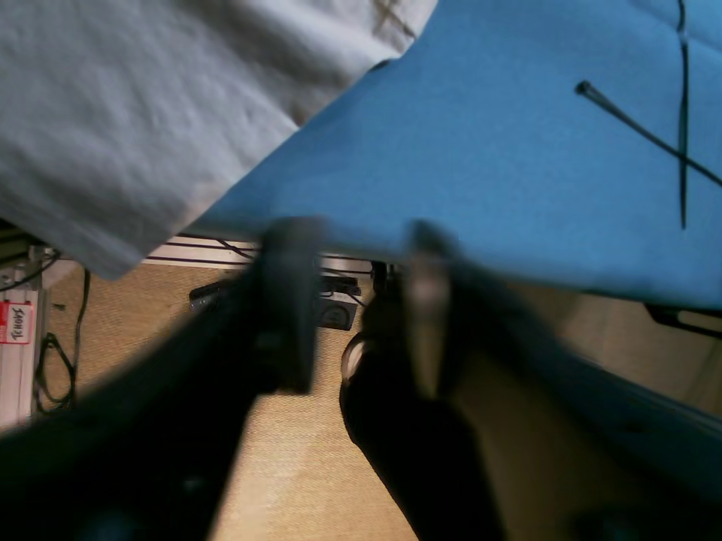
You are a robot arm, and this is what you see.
Please estimate how far point x=374, y=228 lies from the T-shirt @ x=107, y=112. Use metres. Answer in a sentence. Answer: Measured in 3D, the distance from point x=374, y=228 to the T-shirt @ x=107, y=112 is 0.117 m.
Tell me which of point x=261, y=55 and point x=424, y=210 is more distant from the lens. Answer in a sentence. Answer: Measured from the camera, the farther of point x=261, y=55 and point x=424, y=210 is point x=424, y=210.
How far away from the viewer does the T-shirt @ x=107, y=112 sit, in metres? Answer in a sentence. Answer: The distance between the lens and the T-shirt @ x=107, y=112 is 0.150 m.
What's the depth to point x=142, y=66, in metres? Answer in a sentence. Answer: From the lens, point x=142, y=66 is about 0.149 m away.
Estimate the camera's range to point x=270, y=146. Use metres. Answer in a sentence. Answer: Seen from the camera, point x=270, y=146 lies at a depth of 0.172 m.
What depth would a depth sensor at the camera report for point x=191, y=213, in metres? Answer in a sentence. Answer: Point x=191, y=213 appears at a camera distance of 0.165 m.
Point x=424, y=210 and point x=191, y=213: distance, in metres? Answer in a sentence. Answer: The Euclidean distance from point x=424, y=210 to point x=191, y=213 measures 0.109 m.
Please give distance of point x=270, y=146 from point x=261, y=55. Use metres. Answer in a sentence. Answer: The distance separating point x=270, y=146 and point x=261, y=55 is roughly 0.034 m.
